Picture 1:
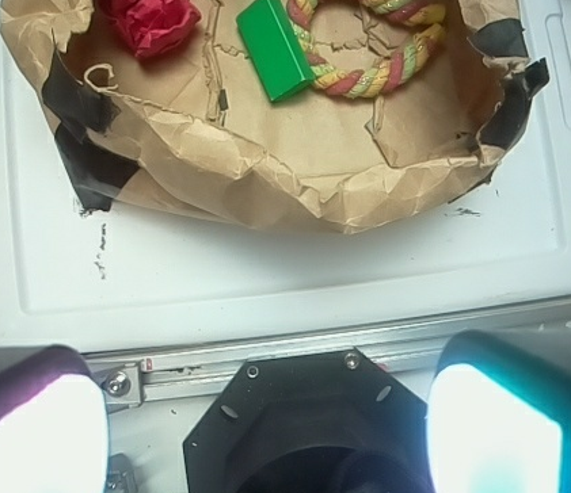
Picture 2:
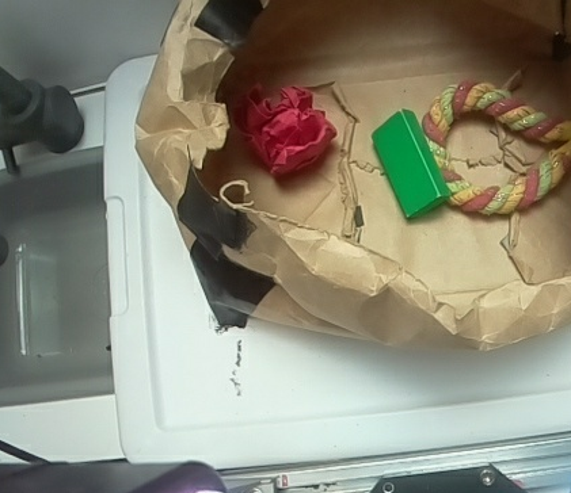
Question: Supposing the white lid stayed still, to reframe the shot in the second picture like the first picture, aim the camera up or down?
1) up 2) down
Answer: 2

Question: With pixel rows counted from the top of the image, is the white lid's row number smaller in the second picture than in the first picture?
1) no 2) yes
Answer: 1

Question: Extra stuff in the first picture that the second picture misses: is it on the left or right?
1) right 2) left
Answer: 1

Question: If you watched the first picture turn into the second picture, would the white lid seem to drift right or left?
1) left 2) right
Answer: 2

